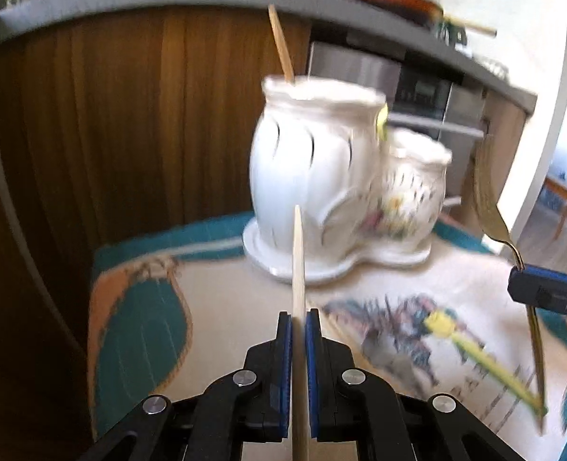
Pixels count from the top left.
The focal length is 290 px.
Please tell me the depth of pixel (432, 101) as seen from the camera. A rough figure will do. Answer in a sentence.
The picture puts pixel (432, 101) at a depth of 562 mm.

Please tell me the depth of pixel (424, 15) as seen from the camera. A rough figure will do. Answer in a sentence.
The picture puts pixel (424, 15) at a depth of 616 mm.

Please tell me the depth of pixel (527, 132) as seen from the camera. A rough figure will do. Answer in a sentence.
The picture puts pixel (527, 132) at a depth of 832 mm.

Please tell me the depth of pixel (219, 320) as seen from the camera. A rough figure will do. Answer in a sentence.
The picture puts pixel (219, 320) at a depth of 201 mm.

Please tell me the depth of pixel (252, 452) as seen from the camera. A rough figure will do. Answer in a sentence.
The picture puts pixel (252, 452) at a depth of 124 mm.

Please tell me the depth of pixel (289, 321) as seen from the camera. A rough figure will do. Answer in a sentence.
The picture puts pixel (289, 321) at a depth of 114 mm.

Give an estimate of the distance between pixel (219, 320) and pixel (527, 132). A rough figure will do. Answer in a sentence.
The segment joining pixel (219, 320) and pixel (527, 132) has a length of 1308 mm.

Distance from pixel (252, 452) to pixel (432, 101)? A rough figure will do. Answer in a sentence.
The real-world distance between pixel (432, 101) and pixel (252, 452) is approximately 704 mm.

